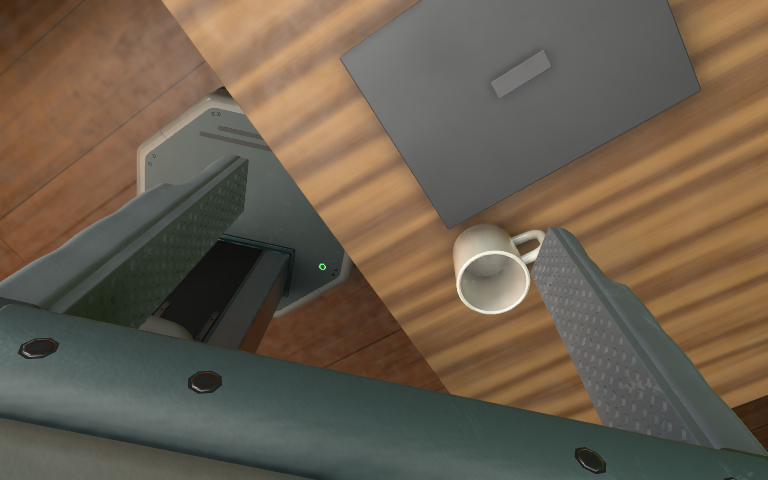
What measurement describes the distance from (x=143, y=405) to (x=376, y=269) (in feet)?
1.849

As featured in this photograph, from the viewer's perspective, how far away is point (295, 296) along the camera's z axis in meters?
1.247

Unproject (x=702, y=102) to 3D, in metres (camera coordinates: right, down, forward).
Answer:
(0.345, -0.149, 0.523)

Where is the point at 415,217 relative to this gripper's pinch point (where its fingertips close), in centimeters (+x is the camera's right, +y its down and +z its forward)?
(3.4, -1.8, 38.7)

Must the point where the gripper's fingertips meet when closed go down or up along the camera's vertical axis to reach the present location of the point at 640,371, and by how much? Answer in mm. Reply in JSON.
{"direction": "down", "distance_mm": 43}

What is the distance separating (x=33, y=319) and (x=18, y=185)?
173.1 cm

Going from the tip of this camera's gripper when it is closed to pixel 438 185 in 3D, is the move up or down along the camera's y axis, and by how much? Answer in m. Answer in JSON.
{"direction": "up", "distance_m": 0.053}

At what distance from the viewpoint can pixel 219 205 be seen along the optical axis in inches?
6.87

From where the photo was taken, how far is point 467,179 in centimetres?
54.9

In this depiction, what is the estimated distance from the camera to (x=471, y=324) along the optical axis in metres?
0.654

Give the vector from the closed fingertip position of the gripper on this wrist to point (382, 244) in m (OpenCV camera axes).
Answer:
(-0.007, 0.015, 0.404)

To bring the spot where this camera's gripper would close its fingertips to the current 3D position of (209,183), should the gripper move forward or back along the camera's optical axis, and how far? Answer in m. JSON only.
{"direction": "back", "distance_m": 0.041}

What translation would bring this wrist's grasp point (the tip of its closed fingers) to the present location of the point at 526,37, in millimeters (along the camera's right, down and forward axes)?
(139, -195, 277)

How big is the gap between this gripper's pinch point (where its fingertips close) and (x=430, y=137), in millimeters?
343

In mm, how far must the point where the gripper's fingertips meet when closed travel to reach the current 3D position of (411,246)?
405

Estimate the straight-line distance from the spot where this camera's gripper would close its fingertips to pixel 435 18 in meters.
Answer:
0.351

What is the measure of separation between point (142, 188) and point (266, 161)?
31.4 cm

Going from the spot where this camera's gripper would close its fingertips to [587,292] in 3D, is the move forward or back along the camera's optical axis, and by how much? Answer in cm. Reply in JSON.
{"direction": "back", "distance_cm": 5.0}

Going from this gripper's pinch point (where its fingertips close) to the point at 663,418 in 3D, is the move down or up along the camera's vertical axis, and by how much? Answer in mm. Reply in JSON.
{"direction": "down", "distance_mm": 50}

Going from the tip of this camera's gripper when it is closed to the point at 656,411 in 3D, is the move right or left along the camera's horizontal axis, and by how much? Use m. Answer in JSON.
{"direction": "right", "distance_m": 0.059}
